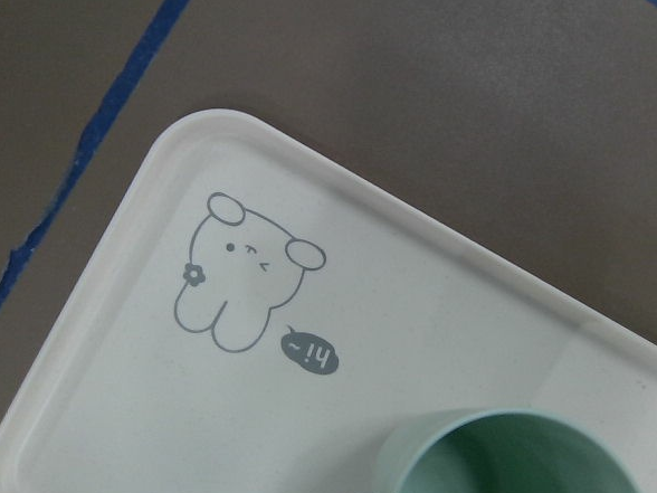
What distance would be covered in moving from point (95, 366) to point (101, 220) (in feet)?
0.217

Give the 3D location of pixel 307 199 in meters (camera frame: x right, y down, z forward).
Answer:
(-0.009, -0.021, 0.231)

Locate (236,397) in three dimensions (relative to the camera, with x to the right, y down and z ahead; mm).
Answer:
(-42, 69, 236)

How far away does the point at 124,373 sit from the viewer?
236 mm

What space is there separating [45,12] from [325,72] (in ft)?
0.424

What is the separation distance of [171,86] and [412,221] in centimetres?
12.4

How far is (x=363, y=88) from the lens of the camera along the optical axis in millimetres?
231

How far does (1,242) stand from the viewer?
23.8cm

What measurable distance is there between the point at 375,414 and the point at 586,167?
14.7 cm

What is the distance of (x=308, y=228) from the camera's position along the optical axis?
0.759ft

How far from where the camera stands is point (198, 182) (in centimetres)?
23.0

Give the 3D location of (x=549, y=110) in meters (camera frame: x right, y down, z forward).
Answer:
(0.099, -0.061, 0.230)

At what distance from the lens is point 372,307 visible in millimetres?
232

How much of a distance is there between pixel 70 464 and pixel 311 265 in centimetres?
14.5

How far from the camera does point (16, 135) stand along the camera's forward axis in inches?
9.29

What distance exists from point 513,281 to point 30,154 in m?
0.225

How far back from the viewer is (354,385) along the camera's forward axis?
234 mm

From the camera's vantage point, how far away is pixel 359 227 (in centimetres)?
23.1
